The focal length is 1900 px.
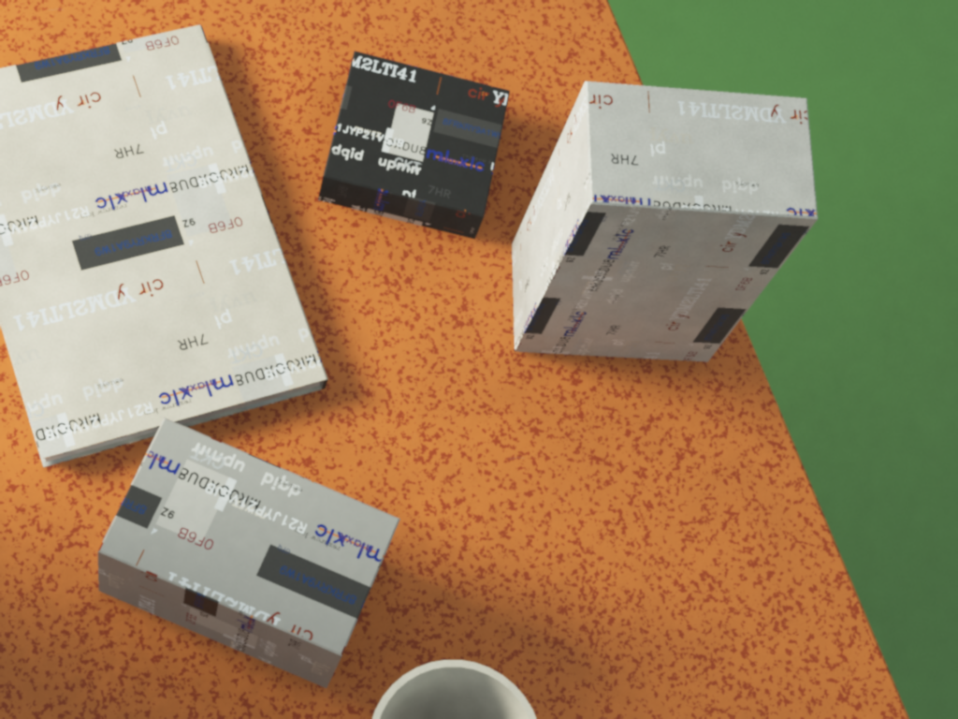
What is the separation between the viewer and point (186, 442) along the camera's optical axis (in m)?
0.856

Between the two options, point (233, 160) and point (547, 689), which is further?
point (233, 160)

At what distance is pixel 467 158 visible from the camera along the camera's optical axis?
38.64 inches

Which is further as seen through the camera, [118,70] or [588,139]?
[118,70]

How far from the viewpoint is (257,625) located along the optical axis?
2.759ft

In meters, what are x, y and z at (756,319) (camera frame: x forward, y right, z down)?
(1.918, 0.281, -0.040)

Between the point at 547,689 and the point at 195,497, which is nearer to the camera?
the point at 195,497

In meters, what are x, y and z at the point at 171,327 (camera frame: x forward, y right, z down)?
(0.934, -0.151, -0.016)

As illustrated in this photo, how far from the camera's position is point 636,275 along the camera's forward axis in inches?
35.06

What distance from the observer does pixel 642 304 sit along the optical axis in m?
0.922

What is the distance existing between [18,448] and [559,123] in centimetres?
33.8

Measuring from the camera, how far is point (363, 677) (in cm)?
89.9

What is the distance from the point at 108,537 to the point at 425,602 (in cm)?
16.5

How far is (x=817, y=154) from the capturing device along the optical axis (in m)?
2.004

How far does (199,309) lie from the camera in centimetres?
94.0

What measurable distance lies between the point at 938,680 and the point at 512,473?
3.235 ft

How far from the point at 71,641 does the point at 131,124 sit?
0.267m
